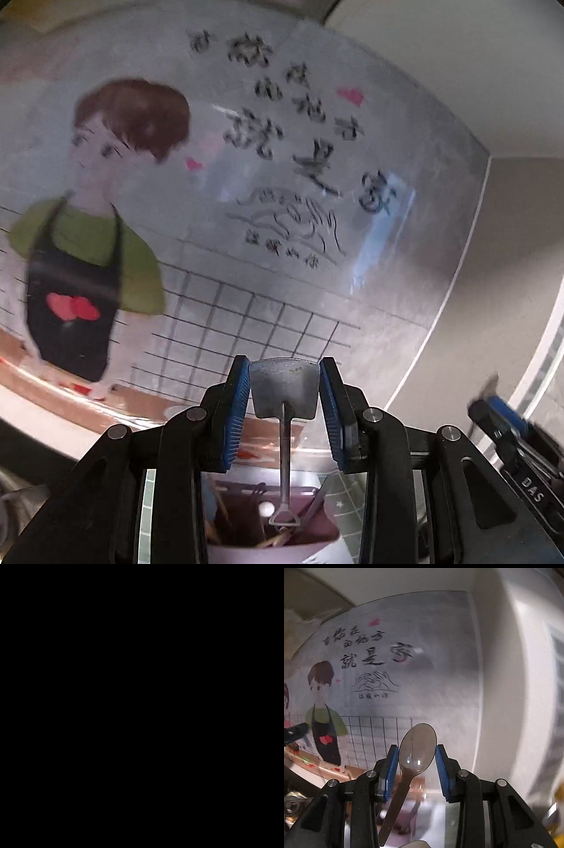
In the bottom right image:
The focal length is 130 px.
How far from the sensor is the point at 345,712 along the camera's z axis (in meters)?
0.371

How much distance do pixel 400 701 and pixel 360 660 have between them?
0.171m

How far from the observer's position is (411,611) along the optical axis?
0.990ft

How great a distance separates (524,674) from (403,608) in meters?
0.350

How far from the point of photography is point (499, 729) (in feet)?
0.708

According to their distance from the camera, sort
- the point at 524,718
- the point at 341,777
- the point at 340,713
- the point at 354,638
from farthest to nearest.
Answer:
the point at 341,777 > the point at 340,713 > the point at 354,638 > the point at 524,718

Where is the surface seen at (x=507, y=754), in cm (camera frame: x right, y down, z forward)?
(13.4, 7.1, 17.2)

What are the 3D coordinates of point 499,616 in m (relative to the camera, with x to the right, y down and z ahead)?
(0.136, -0.164, 0.165)

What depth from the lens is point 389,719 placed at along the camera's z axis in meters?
0.358

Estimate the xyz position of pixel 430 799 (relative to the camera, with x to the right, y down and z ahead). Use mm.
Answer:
(26, 311, 376)

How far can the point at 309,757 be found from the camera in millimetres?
440

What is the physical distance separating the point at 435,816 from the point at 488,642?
50.8 centimetres

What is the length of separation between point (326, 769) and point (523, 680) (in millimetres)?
715

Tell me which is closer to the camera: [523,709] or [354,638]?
[523,709]

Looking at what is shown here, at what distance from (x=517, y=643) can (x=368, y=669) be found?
0.354 metres

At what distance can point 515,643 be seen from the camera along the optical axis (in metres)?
0.139

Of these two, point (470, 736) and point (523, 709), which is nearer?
point (523, 709)

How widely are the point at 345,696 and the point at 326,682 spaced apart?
10.5 centimetres

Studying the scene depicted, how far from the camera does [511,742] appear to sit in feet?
0.541

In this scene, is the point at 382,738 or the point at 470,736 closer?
the point at 470,736

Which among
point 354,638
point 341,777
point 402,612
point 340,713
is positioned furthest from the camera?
point 341,777

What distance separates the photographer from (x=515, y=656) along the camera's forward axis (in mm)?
149

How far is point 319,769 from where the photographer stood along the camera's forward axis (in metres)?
0.432
